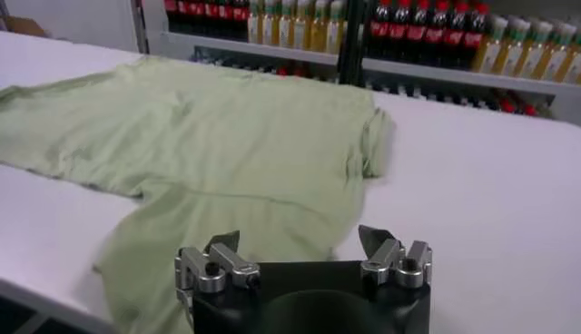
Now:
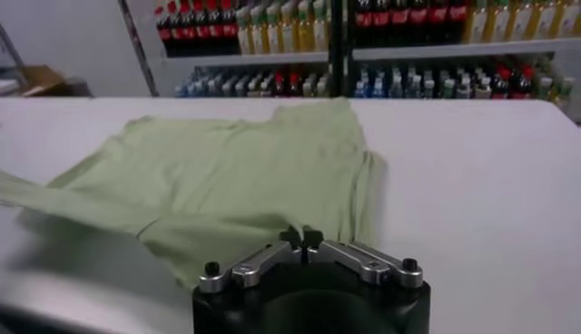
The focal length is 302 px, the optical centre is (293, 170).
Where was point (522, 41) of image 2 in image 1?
[530, 79]
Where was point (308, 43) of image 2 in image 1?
[319, 43]
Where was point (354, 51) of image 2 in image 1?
[364, 59]
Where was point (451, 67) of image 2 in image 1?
[455, 96]
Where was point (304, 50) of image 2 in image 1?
[314, 49]
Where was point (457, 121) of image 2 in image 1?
[482, 127]
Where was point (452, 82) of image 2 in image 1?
hidden
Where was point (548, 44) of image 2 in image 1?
[552, 87]
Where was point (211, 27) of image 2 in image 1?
[221, 8]
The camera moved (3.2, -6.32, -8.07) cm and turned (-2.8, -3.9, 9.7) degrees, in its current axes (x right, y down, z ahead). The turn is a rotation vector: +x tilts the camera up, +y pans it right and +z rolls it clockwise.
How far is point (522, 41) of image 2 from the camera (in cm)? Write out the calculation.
In image 1: (530, 79)
Lens distortion: small
With the camera's turn undone = (530, 79) rotated by (2.8, 3.9, -9.7) degrees = (548, 13)
Shift in y = 13 - 41 = -28 px
Pixels from centre = 13 - 170 = -157 px
Depth = (focal length · move down - pixels from centre · move ahead) / shift = (302 · (-6.32) - (-157) · (-8.07)) / (-28) = (-1908.64 - 1266.99) / (-28) = -3175.63 / (-28) = 113.4 cm
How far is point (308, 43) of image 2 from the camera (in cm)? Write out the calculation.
In image 1: (319, 43)
Lens distortion: small
With the camera's turn undone = (319, 43) rotated by (2.8, 3.9, -9.7) degrees = (317, 20)
Shift in y = 20 - 43 = -23 px
Pixels from centre = 20 - 170 = -150 px
Depth = (focal length · move down - pixels from centre · move ahead) / shift = (302 · (-6.32) - (-150) · (-8.07)) / (-23) = (-1908.64 - 1210.5) / (-23) = -3119.14 / (-23) = 135.6 cm
